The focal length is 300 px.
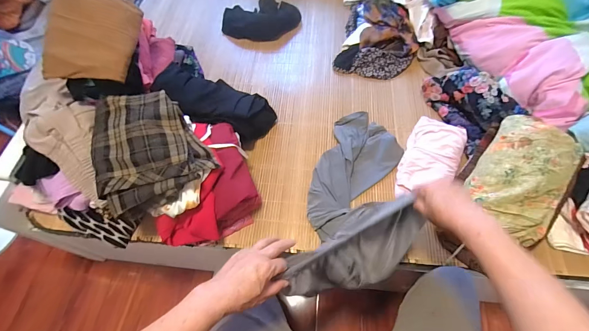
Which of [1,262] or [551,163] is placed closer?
[551,163]

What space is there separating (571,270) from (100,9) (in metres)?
1.18

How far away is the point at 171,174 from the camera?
0.60 m

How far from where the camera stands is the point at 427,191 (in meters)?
0.48

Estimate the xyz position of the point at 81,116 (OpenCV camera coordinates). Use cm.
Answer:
(-48.3, -11.2, 68.3)

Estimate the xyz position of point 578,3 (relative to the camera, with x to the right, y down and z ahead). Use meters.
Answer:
(0.688, -0.392, 0.732)

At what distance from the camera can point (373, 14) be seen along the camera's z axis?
991mm

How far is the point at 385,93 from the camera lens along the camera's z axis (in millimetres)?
911

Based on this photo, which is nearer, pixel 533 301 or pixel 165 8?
pixel 533 301

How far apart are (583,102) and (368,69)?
527 mm

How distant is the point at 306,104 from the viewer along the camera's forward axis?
2.936ft

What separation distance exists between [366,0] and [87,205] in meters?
1.05

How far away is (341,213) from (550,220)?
1.420 ft

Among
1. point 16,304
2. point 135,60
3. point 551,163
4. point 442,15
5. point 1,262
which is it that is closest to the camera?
point 551,163

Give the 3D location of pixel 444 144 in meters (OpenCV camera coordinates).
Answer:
(0.370, -0.052, 0.745)

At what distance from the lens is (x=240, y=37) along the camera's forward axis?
3.414 ft

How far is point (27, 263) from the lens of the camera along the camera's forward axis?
1069 millimetres

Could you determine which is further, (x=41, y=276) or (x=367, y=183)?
(x=41, y=276)

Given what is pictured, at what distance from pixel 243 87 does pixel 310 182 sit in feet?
1.25

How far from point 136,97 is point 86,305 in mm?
806

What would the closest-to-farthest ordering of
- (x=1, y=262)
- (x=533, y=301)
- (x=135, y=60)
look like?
(x=533, y=301)
(x=135, y=60)
(x=1, y=262)

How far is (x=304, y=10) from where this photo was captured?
112.4cm

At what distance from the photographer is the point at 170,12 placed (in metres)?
1.08
